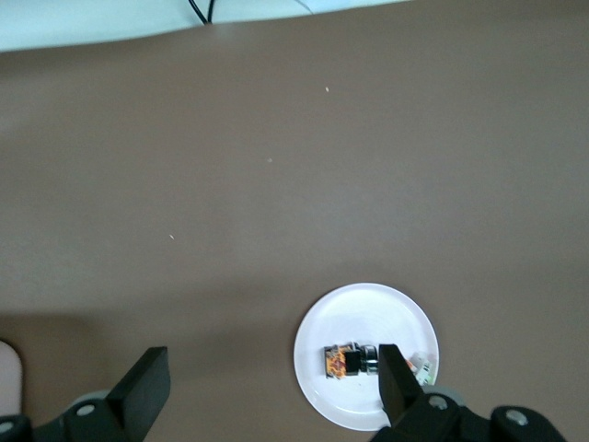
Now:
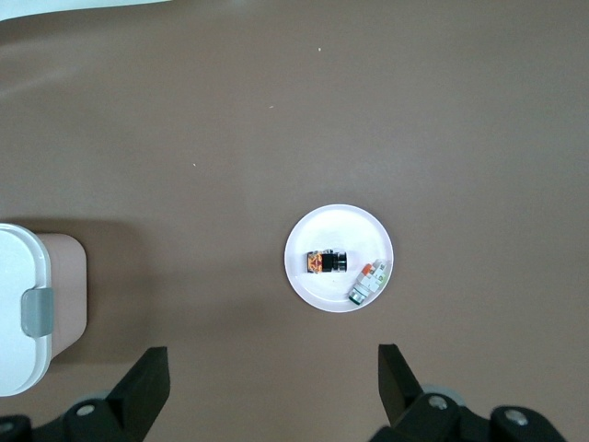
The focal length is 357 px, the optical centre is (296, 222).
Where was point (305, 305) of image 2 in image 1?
[322, 420]
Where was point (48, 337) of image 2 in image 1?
out of view
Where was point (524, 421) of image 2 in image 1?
on the gripper
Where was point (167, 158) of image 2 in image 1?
[135, 230]
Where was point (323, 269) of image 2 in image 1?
[347, 372]
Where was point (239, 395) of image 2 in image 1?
out of view
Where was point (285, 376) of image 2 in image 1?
out of view
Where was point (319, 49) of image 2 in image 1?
[326, 88]
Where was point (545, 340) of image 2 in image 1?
out of view
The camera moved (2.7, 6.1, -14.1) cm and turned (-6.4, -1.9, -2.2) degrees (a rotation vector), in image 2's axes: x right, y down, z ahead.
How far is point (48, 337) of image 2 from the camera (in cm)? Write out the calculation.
In image 1: out of view, so can't triangulate
Estimated depth ≈ 48.9 cm
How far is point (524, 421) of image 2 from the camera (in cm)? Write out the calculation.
In image 1: it moves with the camera, so can't triangulate
Estimated depth ≈ 9.3 cm
